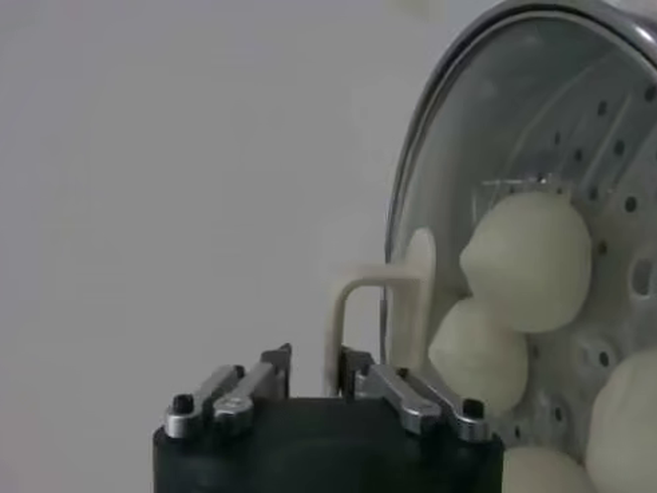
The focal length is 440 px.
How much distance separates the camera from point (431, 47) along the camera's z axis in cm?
54.8

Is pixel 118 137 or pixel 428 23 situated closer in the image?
pixel 118 137

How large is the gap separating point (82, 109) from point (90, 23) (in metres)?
0.100

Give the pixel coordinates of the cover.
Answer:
[478, 174]

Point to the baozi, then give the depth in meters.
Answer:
(527, 260), 0.222 meters

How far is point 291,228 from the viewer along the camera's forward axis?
1.810 feet

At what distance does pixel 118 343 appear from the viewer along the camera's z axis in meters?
0.530

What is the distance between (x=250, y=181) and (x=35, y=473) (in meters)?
0.453

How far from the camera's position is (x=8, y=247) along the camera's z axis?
500 millimetres

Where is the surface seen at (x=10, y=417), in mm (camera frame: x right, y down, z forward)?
(-396, 212, 515)

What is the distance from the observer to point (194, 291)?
544mm

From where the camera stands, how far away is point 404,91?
546 mm

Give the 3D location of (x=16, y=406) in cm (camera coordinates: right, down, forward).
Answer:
(-38.7, 19.8, 51.5)

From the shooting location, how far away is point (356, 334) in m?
0.570

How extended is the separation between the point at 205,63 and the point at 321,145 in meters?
0.168

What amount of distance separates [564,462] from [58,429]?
22.00 inches

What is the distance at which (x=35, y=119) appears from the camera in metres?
0.495
